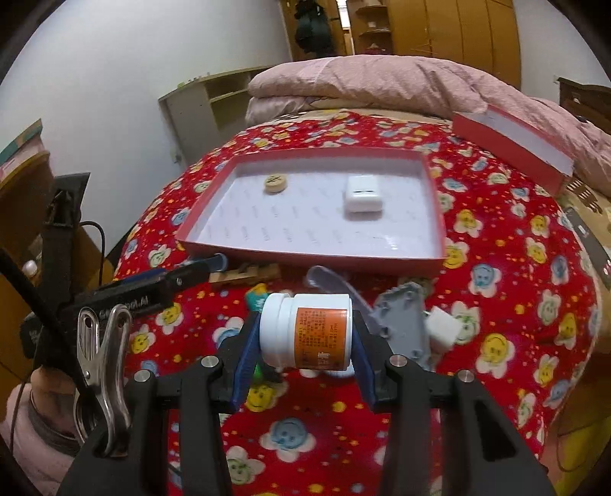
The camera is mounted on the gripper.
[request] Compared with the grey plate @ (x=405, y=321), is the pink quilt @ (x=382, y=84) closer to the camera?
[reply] No
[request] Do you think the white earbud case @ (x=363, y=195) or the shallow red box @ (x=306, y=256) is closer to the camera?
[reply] Should be the shallow red box.
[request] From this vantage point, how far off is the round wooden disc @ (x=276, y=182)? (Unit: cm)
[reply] The round wooden disc @ (x=276, y=182) sits about 29.7 cm away.
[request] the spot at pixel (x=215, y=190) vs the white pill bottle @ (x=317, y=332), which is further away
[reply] The spot at pixel (x=215, y=190) is more distant.
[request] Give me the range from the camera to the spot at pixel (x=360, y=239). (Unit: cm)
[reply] Approximately 23.1 cm.
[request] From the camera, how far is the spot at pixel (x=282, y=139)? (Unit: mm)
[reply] About 465 mm.
